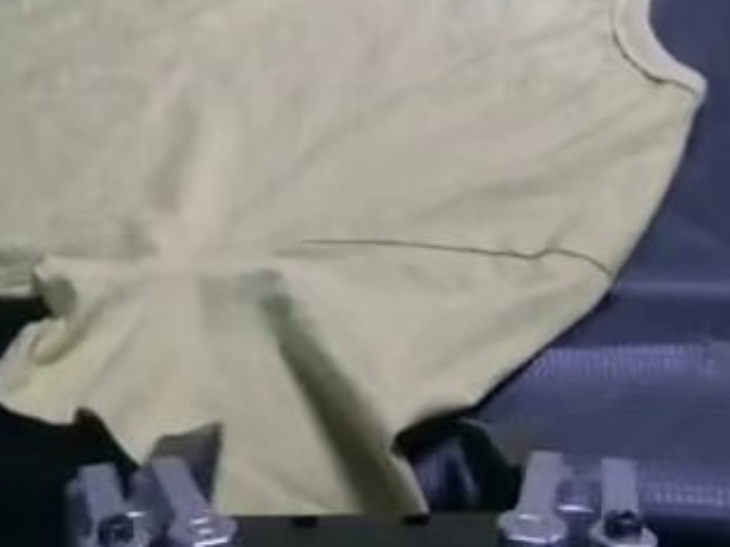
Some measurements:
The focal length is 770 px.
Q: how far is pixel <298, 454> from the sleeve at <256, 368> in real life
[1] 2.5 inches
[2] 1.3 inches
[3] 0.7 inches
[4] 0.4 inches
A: [2] 1.3 inches
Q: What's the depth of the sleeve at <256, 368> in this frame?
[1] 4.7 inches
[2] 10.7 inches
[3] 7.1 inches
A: [2] 10.7 inches
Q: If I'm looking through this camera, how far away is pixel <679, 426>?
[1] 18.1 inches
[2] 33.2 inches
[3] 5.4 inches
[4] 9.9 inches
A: [4] 9.9 inches
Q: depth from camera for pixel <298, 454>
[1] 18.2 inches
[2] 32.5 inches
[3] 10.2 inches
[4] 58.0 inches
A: [3] 10.2 inches
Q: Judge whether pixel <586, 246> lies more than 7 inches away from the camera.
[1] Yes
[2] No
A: [1] Yes
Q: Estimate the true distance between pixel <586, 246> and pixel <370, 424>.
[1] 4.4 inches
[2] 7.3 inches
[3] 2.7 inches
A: [1] 4.4 inches
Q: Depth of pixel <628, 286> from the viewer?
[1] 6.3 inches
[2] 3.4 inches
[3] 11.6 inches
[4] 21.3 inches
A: [3] 11.6 inches
